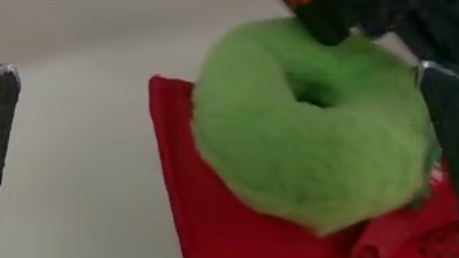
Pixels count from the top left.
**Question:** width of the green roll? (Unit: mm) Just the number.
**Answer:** 53

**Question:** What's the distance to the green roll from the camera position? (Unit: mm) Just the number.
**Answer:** 118

